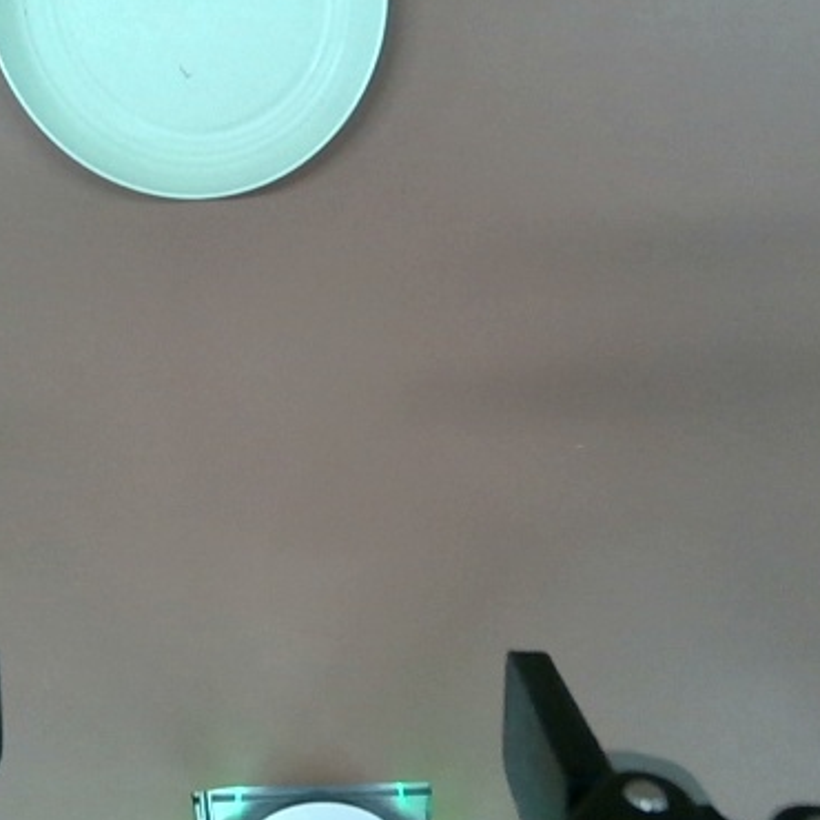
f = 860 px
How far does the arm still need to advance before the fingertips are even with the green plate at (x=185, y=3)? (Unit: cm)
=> 36.2 centimeters.
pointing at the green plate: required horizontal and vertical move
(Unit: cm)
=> Left 6.3 centimeters / up 22.6 centimeters.
